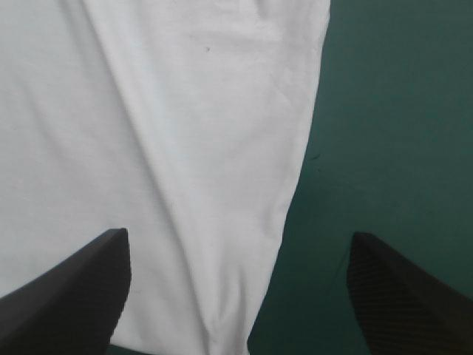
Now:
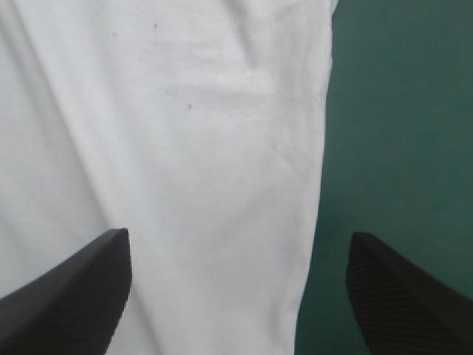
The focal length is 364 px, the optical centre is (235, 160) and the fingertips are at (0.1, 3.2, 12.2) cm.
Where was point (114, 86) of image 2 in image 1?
[146, 28]
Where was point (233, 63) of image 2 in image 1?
[247, 14]
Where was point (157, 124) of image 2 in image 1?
[181, 62]
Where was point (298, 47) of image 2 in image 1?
[302, 4]
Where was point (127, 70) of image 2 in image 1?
[157, 16]
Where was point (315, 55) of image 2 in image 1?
[316, 10]
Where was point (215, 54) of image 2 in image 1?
[232, 6]
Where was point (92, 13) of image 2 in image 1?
out of view
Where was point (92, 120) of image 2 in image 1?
[126, 56]
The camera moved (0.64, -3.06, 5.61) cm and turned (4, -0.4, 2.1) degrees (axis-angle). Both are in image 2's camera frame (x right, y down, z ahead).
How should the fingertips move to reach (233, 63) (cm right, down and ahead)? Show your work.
Match in image 1: (247, 14)
Lens distortion: small
Corrected for the turn = (247, 14) rotated by (-4, 0.4, -2.1) degrees = (244, 42)
Shift in y = 42 − 63 = -21 px
Pixels from centre = 42 − 160 = -118 px
Depth = (focal length × move down − pixels from centre × move ahead) ÷ shift = (364 × (-3.06) − (-118) × 5.61) ÷ (-21) = (-1113.84 − (-661.98)) ÷ (-21) = -451.86 ÷ (-21) = 21.5 cm
Right of the camera = (x − centre x) × depth ÷ focal length = (233 − 235) × 21.5 ÷ 364 = -0.1 cm
Down from the camera = (y − centre y) × depth ÷ focal length = (63 − 160) × 21.5 ÷ 364 = -5.7 cm
From the fingertips = (right, down, depth) − fingertips = (-0.1, -5.7, 21.5) − (0.1, 3.2, 12.2) = (-0.2, -8.9, 9.3) cm
Between the fingers? no
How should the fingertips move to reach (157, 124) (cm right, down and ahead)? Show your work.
Match in image 1: (181, 62)
Lens distortion: small
Corrected for the turn = (181, 62) rotated by (-4, 0.4, -2.1) degrees = (181, 91)
Shift in y = 91 − 124 = -33 px
Pixels from centre = 91 − 160 = -69 px
Depth = (focal length × move down − pixels from centre × move ahead) ÷ shift = (364 × (-3.06) − (-69) × 5.61) ÷ (-33) = (-1113.84 − (-387.09)) ÷ (-33) = -726.75 ÷ (-33) = 22.0 cm
Right of the camera = (x − centre x) × depth ÷ focal length = (157 − 235) × 22.0 ÷ 364 = -4.7 cm
Down from the camera = (y − centre y) × depth ÷ focal length = (124 − 160) × 22.0 ÷ 364 = -2.2 cm
From the fingertips = (right, down, depth) − fingertips = (-4.7, -2.2, 22.0) − (0.1, 3.2, 12.2) = (-4.8, -5.4, 9.8) cm
Between the fingers? no
